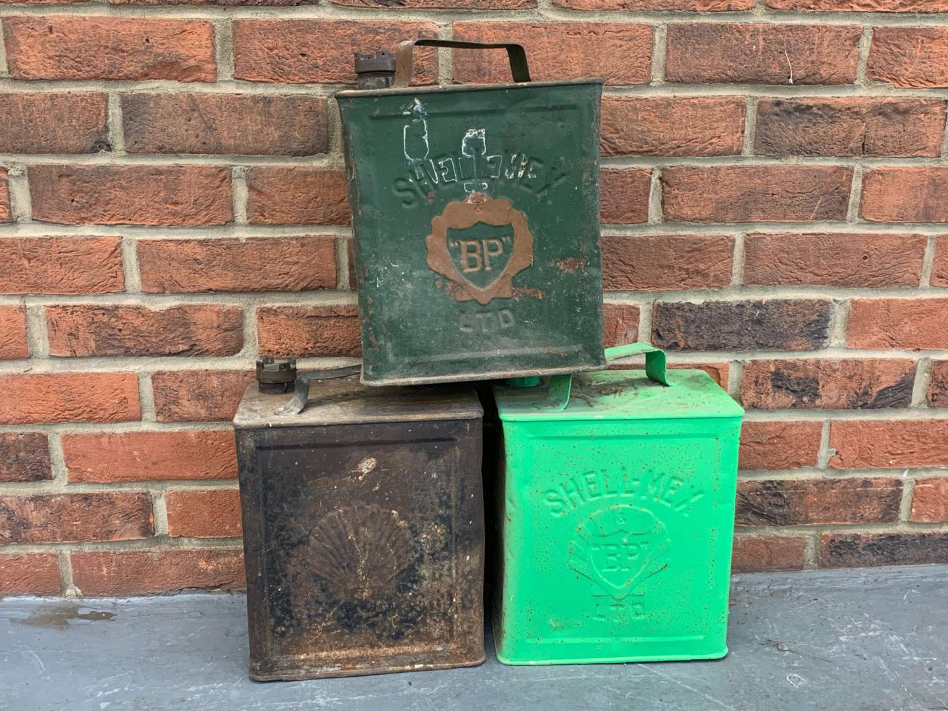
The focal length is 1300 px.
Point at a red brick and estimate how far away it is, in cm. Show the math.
Pixel: (224, 124)
Edges: (123, 120), (326, 128)
Span in pixels = sqrt((326 - 123)^2 + (128 - 120)^2) = 203 px
True span: about 20.7 cm
Depth = focal length * true span / span in pixels = 1300 * 20.7 / 203 = 132.6 cm
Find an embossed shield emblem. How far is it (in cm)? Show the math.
Pixel: (480, 247)
Edges: (474, 299), (484, 194)
Span in pixels = sqrt((484 - 474)^2 + (299 - 194)^2) = 105 px
True span: about 9.8 cm
Depth = focal length * true span / span in pixels = 1300 * 9.8 / 105 = 121.3 cm
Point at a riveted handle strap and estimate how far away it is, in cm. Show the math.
Pixel: (411, 45)
Edges: (395, 58), (526, 56)
Span in pixels = sqrt((526 - 395)^2 + (58 - 56)^2) = 131 px
True span: about 12.1 cm
Depth = focal length * true span / span in pixels = 1300 * 12.1 / 131 = 120.1 cm
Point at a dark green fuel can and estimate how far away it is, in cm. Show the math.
Pixel: (476, 225)
Edges: (465, 43), (484, 378)
Span in pixels = sqrt((484 - 465)^2 + (378 - 43)^2) = 336 px
True span: about 31.3 cm
Depth = focal length * true span / span in pixels = 1300 * 31.3 / 336 = 121.1 cm
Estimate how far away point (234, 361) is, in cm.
138.6
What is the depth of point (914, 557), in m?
1.486
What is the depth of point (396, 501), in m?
1.264
